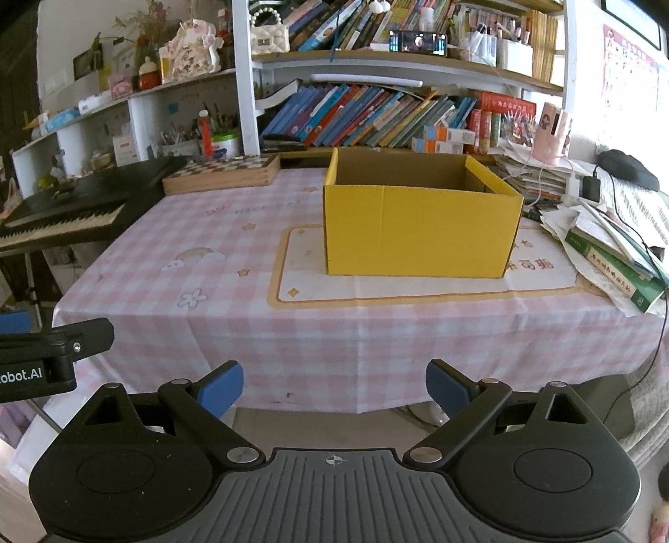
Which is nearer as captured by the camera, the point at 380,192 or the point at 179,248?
the point at 380,192

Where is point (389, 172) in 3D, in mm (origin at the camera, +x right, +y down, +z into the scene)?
(91, -201, 506)

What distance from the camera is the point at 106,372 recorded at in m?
0.421

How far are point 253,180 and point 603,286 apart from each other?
2.408ft

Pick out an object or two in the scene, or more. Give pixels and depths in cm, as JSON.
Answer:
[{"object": "cream mat", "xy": [397, 287], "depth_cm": 37.1}]

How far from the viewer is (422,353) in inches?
14.23

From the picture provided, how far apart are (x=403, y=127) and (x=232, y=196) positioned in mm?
531

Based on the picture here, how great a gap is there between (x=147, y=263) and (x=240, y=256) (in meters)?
0.165

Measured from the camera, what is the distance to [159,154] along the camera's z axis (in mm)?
906

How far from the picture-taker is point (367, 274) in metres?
0.392

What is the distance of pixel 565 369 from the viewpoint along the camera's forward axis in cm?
39.8

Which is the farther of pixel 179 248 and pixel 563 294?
pixel 179 248

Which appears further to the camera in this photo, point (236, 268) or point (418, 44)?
point (418, 44)

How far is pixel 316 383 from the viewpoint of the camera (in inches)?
15.62

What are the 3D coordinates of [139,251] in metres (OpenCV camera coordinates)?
(-0.346, -0.067, 0.470)

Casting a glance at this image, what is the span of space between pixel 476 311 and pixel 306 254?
240mm

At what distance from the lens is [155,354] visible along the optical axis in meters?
0.379

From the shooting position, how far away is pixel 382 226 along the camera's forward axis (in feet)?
1.140
